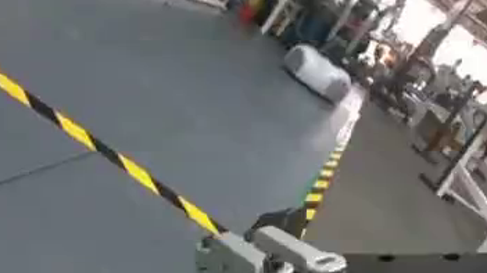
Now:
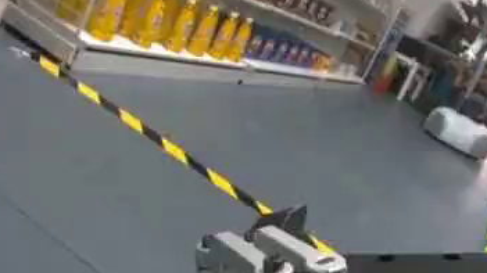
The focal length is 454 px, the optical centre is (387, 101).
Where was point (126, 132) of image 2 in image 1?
out of view
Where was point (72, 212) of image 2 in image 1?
out of view
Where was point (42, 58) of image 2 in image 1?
out of view
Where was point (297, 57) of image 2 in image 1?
out of view
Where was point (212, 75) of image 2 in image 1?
out of view
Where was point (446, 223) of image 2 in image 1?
[279, 157]
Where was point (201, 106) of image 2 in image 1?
out of view
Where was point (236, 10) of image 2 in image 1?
out of view
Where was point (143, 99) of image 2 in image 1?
out of view
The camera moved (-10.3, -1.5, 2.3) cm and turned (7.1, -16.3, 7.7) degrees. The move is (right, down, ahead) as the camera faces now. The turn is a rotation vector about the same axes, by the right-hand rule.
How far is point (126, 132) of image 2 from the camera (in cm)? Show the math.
Same point in image 1: out of view, so can't triangulate
Estimated depth ≈ 126.0 cm
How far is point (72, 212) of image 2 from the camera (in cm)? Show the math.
Same point in image 1: out of view, so can't triangulate
Estimated depth ≈ 84.5 cm
